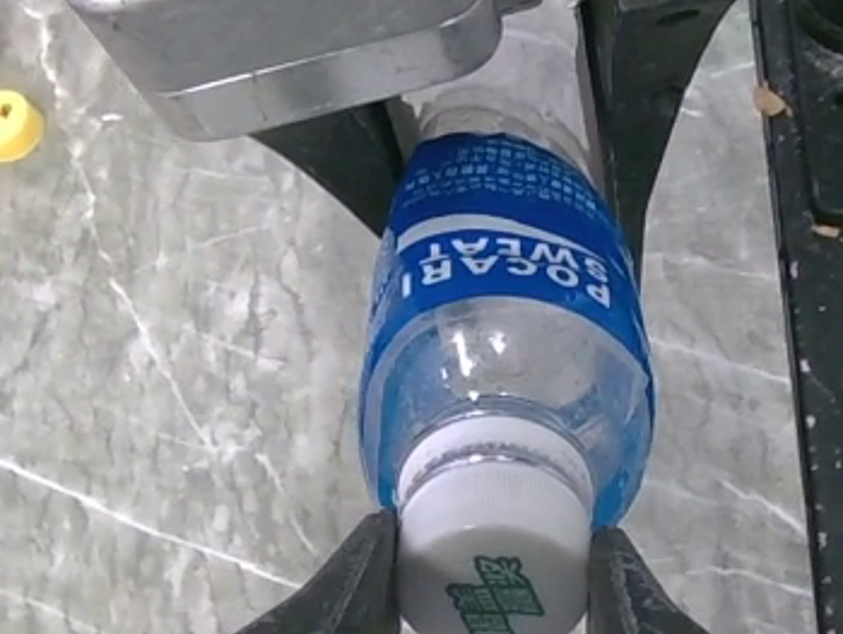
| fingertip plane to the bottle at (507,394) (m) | 0.016 |
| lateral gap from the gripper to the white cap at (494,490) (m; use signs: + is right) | -0.001 |
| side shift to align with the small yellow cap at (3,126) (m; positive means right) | -0.233 |
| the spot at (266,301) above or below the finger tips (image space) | above |
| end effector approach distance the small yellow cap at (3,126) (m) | 0.277 |
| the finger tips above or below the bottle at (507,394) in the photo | below |
